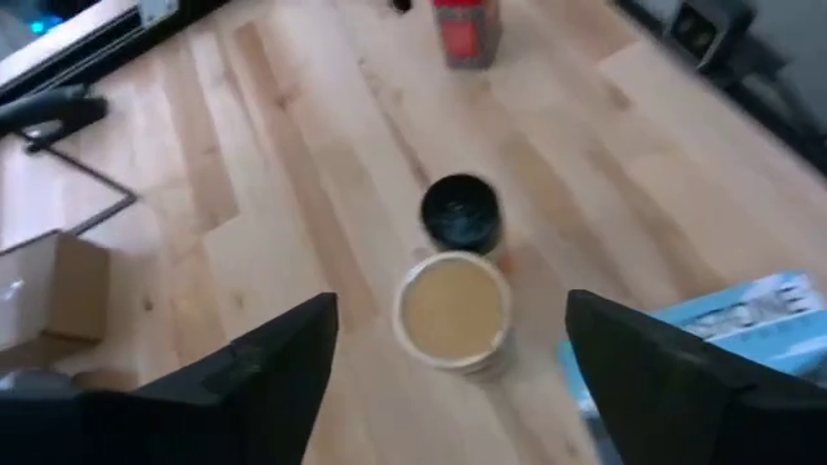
When the tan cylinder located at <451, 310> is pulled away from the cardboard cube located at <47, 291>, which side of the tan cylinder located at <451, 310> goes last, left or right?
(A) left (B) right
Answer: A
Which wording, closer to or farther from, turns 'the tan cylinder located at <451, 310> is ___ the lens than the cardboard cube located at <47, 291>' into a correct statement?
(A) farther from (B) closer to
Answer: B
If a point cloud filter discards everything nearer than a cutoff distance, which of the tan cylinder located at <451, 310> or the cardboard cube located at <47, 291> could survive while the other is cut?
(A) the tan cylinder (B) the cardboard cube
Answer: B
Tap the cardboard cube located at <47, 291> on its left side, camera view. Does the cardboard cube located at <47, 291> end up closer or farther, relative to the tan cylinder located at <451, 310>?
(A) closer (B) farther
Answer: A
